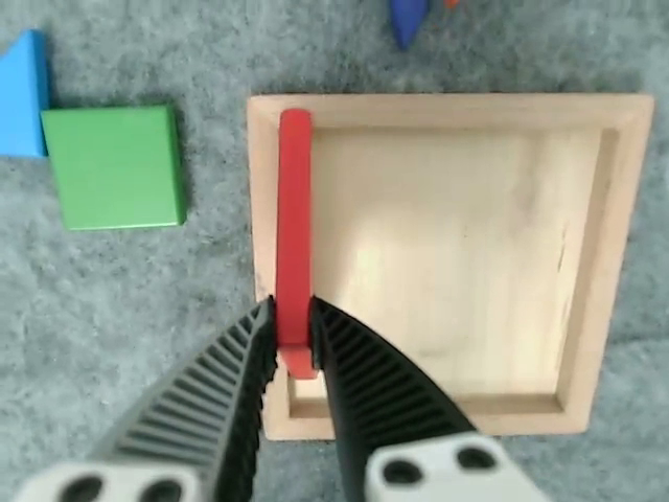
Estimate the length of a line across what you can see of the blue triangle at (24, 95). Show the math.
Actual size ≈ 3.1 cm
Edges: (24, 31), (24, 156)
Size in pixels = 156 − 31 = 125 px
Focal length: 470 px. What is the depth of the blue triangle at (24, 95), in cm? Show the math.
Depth = focal length × actual size ÷ size in pixels = 470 × 3.1 ÷ 125 = 11.7 cm
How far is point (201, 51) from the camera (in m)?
0.13
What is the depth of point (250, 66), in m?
0.13
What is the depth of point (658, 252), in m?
0.15
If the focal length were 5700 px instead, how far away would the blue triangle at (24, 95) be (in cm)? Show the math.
Depth = focal length × actual size ÷ size in pixels = 5700 × 3.1 ÷ 125 = 141.4 cm
